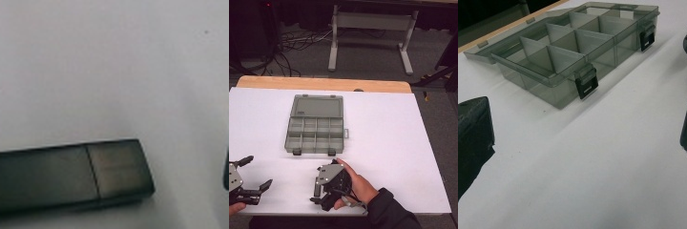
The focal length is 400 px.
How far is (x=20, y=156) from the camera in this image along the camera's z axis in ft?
0.34

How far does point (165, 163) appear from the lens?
127mm

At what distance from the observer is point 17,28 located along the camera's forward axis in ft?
0.43

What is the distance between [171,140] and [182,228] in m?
0.03

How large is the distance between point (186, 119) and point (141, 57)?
0.98 inches

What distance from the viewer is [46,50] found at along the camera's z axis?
130 millimetres

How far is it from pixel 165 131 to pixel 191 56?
0.03m

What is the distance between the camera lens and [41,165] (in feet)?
0.34

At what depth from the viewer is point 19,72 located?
123 millimetres

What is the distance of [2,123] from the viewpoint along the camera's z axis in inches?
4.52

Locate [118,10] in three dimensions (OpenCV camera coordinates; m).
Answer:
(0.001, -0.038, 0.147)

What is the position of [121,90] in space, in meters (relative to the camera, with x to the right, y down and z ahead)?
(0.002, -0.008, 0.133)

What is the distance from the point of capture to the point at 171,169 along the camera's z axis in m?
0.13

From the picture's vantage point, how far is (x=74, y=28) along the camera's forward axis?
0.14 meters

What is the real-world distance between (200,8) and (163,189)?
7.4 cm

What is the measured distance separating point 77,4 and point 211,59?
50 millimetres

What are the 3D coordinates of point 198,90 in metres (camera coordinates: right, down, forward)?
(0.026, -0.008, 0.142)
